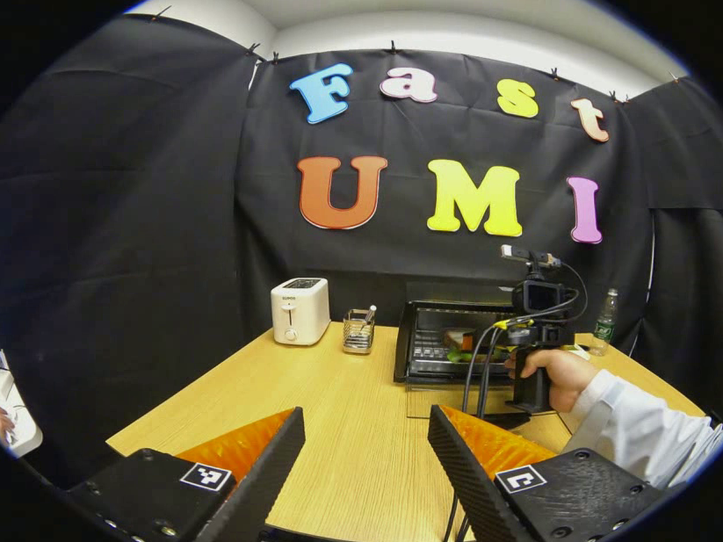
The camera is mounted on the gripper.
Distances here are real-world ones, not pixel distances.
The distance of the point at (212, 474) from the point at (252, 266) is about 38.3 inches.
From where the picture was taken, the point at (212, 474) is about 2.3 inches away.
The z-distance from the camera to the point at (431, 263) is 34.5 inches.
